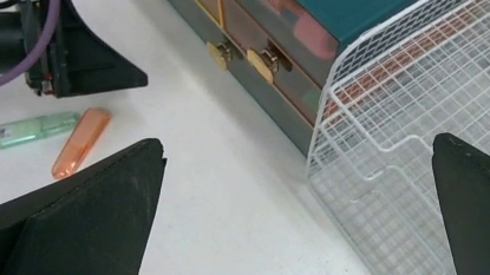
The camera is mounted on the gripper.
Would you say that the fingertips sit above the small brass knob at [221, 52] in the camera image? no
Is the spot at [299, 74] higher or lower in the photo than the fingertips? higher
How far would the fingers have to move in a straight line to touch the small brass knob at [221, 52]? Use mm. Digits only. 396
